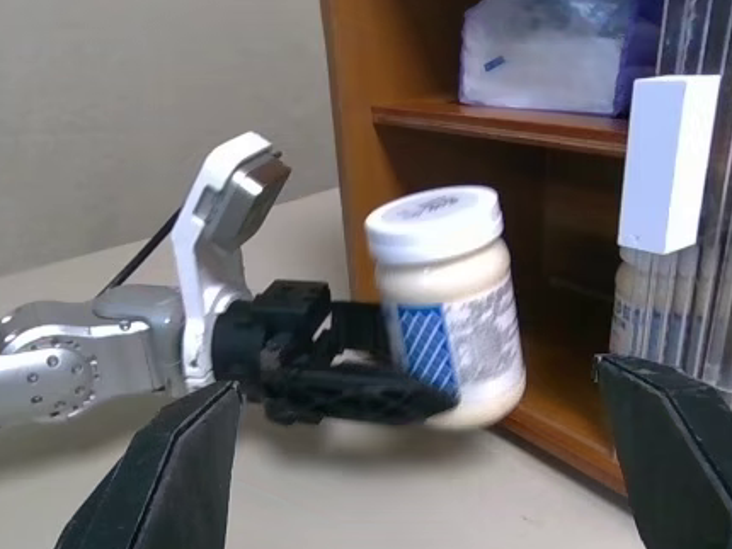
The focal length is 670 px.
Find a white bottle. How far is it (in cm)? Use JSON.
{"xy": [438, 249], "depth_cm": 25.4}
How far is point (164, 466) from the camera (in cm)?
8.0
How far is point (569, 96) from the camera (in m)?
0.302
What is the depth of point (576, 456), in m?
0.303
